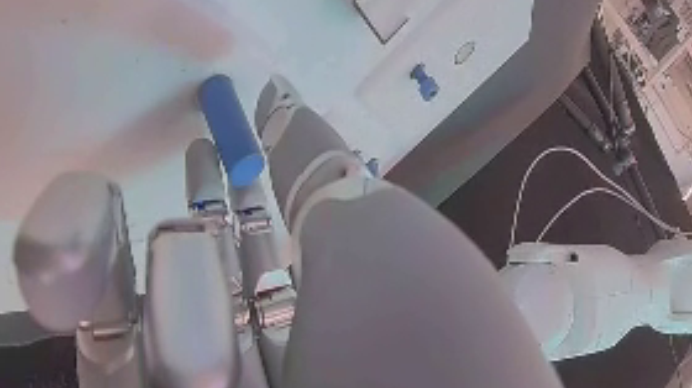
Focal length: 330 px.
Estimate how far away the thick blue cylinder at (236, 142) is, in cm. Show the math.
Real size ≈ 4.3 cm
Edges: (210, 76), (252, 182)
Size in the image = sqrt((252 - 210)^2 + (182 - 76)^2) = 114 px
Distance from the camera = focal length * real size / size in the image = 330 * 4.3 / 114 = 12.4 cm
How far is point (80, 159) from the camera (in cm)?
12.9
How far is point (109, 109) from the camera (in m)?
0.122
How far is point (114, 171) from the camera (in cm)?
14.8
